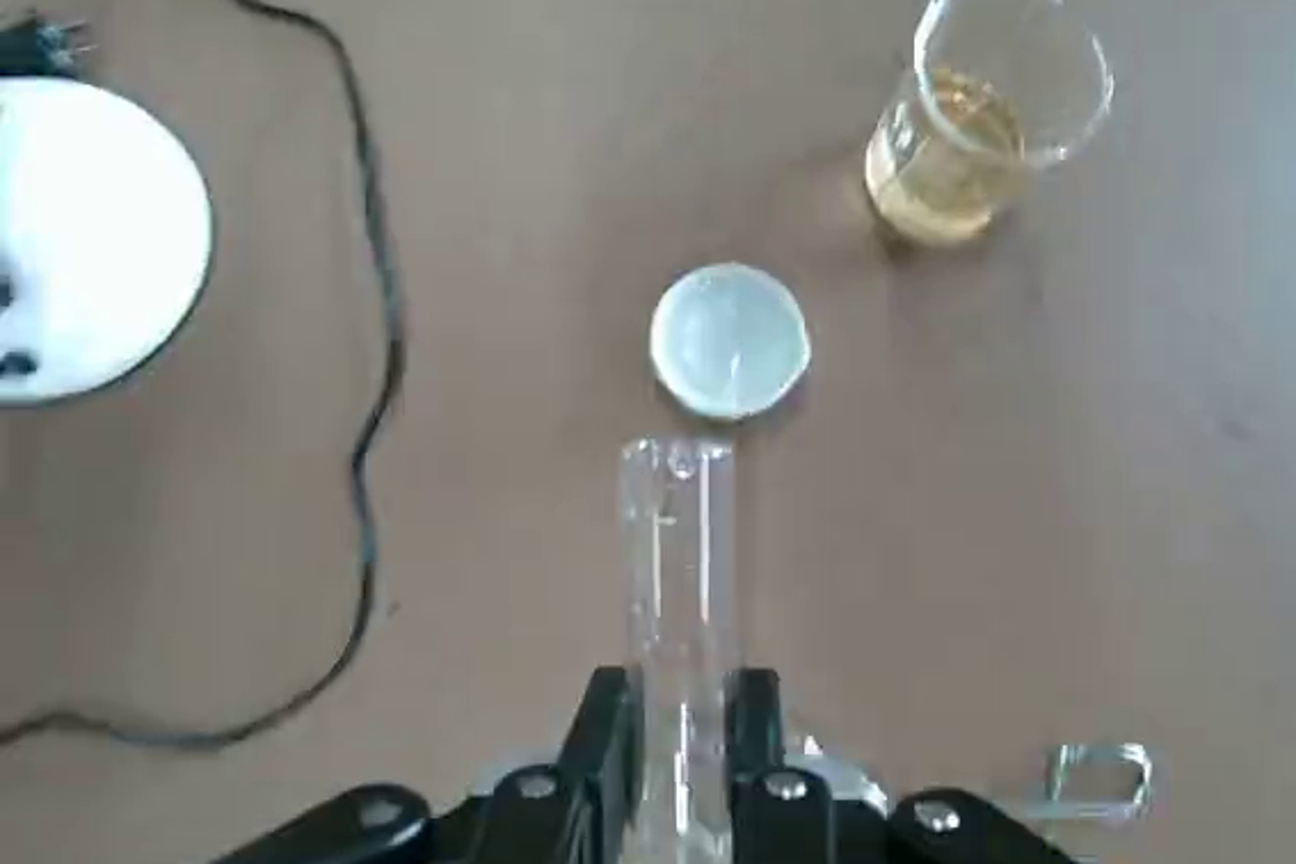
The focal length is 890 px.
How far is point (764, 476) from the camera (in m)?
0.400
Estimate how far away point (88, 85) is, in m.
0.377
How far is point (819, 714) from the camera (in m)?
0.387
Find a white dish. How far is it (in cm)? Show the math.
Position in the image: (728, 344)
Edges: (672, 285), (783, 397)
Size in pixels = sqrt((783 - 672)**2 + (397 - 285)**2) = 158 px
Real size ~ 6.9 cm
Depth = focal length * real size / size in pixels = 890 * 6.9 / 158 = 38.9 cm
